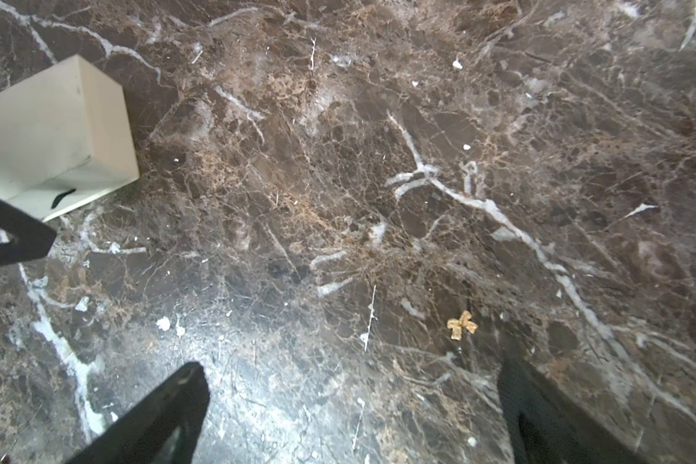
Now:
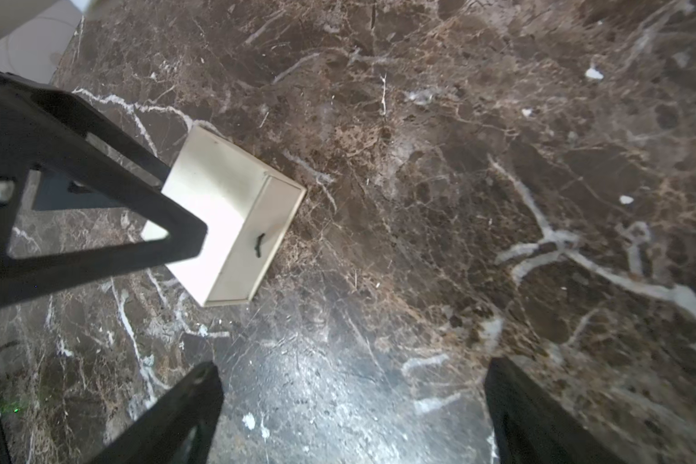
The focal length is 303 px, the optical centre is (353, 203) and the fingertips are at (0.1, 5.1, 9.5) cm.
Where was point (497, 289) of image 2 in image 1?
[384, 203]
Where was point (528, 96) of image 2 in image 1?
[417, 73]
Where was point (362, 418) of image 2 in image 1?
[274, 305]
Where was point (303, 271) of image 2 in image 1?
[229, 192]
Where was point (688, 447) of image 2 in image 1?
[483, 293]
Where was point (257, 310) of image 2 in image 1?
[178, 226]
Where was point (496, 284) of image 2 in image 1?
[384, 200]
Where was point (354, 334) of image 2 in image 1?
[272, 241]
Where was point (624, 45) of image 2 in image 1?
[476, 49]
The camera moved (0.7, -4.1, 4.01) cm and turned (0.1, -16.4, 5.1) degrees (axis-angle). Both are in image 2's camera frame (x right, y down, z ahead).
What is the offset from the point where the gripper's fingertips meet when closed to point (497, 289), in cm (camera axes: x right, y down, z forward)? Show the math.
Same point in image 1: (384, 203)
Lens distortion: small
Without the rotation = (384, 203) rotated by (-0.1, 16.4, -5.1) degrees = (477, 197)
Parallax in y = 197 - 289 = -92 px
Pixels from centre = 197 - 203 = -6 px
Depth = (focal length * move down - pixels from centre * move ahead) / parallax = (303 * (-4.1) - (-6) * 4.01) / (-92) = (-1242.3 - (-24.06)) / (-92) = -1218.24 / (-92) = 13.2 cm
Right of the camera: about 6.3 cm
Down from the camera: about 3.5 cm
Offset = (right, down, depth) - fingertips = (6.3, 3.5, 13.2) - (0.1, 5.1, 9.5) = (6.2, -1.6, 3.7) cm
Would the fingertips close on that exact spot? no
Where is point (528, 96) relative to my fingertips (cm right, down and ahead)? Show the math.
Same point in image 1: (417, 73)
Lens distortion: small, but non-square pixels can throw off triangulation
Depth by eye: about 15.2 cm
Right of the camera: about 8.8 cm
Down from the camera: about -5.0 cm
Offset = (right, down, depth) - fingertips = (8.8, -5.0, 15.2) - (0.1, 5.1, 9.5) = (8.7, -10.1, 5.7) cm
Would the fingertips close on that exact spot? no
